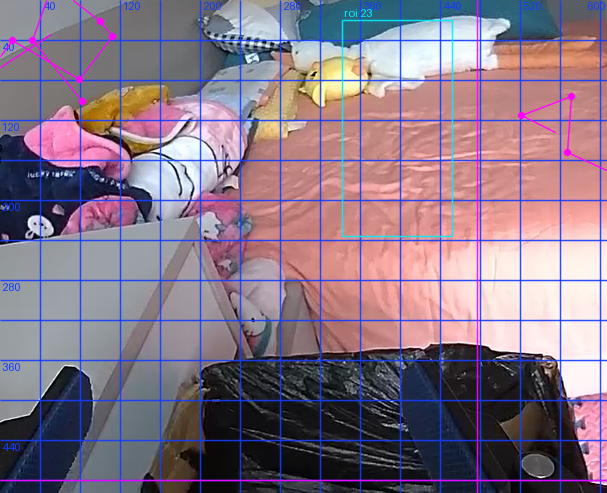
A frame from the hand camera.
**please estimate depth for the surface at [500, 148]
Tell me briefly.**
1.02 m from the camera.

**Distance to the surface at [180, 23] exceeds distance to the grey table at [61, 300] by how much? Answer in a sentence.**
The surface at [180, 23] sits 1.16 m further back.

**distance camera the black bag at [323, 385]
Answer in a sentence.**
It's roughly 0.40 m from the lens.

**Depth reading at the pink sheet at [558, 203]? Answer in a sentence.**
It's about 0.81 m away.

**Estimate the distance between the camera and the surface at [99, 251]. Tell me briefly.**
Depth: 0.46 m.

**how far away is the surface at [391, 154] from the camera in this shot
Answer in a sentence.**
That's 1.10 m.

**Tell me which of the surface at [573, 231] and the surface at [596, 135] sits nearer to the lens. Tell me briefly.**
Going with the surface at [573, 231].

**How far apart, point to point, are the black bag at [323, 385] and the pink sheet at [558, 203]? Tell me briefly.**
Straight line: 0.65 m.

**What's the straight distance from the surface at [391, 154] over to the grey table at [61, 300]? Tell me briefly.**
Around 0.86 m, point to point.

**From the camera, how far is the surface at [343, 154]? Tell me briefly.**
Roughly 1.16 m from the viewpoint.

